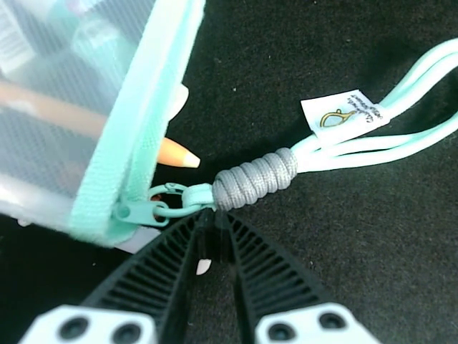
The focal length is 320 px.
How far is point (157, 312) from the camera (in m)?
0.085
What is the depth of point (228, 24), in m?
0.173
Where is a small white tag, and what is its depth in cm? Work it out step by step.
Pixel: (340, 117)
Edge pixels: (309, 125), (374, 104)
Size in pixels = √((374 - 309)² + (125 - 104)²) = 68 px
True size ≈ 3.4 cm
Depth = focal length · true size / size in pixels = 320 · 3.4 / 68 = 16.0 cm
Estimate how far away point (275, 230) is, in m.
0.159
